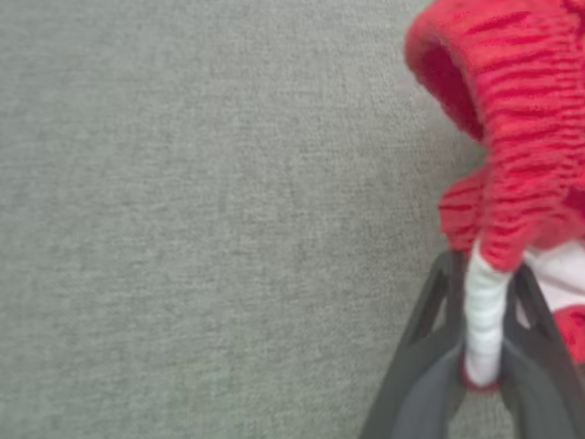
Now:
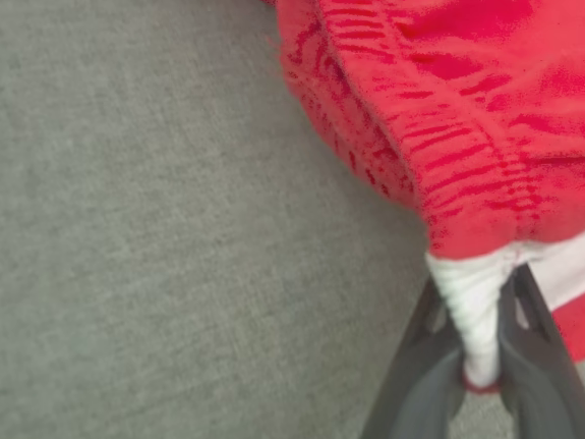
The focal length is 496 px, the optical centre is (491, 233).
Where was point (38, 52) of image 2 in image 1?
[324, 140]
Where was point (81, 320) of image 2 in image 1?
[316, 405]
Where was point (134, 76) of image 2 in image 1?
[400, 171]
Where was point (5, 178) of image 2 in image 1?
[278, 250]
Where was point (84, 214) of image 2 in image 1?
[339, 295]
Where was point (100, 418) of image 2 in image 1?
out of view
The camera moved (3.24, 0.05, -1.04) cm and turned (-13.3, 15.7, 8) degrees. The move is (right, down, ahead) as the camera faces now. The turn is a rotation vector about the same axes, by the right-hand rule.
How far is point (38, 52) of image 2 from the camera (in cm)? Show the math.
Same point in image 1: (324, 140)
Lens distortion: too large to triangulate
Depth by eye ≈ 13.4 cm
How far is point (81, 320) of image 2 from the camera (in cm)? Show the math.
Same point in image 1: (316, 405)
Lens distortion: too large to triangulate
Depth by eye ≈ 11.6 cm
